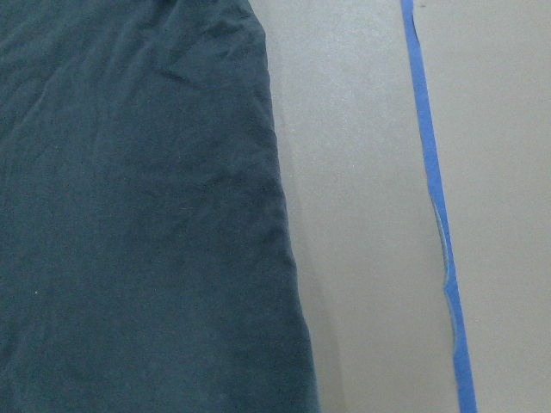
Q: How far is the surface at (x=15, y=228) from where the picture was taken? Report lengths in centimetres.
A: 27.1
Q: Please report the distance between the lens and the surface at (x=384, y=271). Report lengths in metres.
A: 0.258
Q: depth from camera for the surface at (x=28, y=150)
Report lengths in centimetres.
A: 28.5
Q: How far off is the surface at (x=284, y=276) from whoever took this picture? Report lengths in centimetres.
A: 25.2
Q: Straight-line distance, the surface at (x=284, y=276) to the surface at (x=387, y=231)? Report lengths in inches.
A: 3.0
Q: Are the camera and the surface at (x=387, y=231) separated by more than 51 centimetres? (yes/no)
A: No
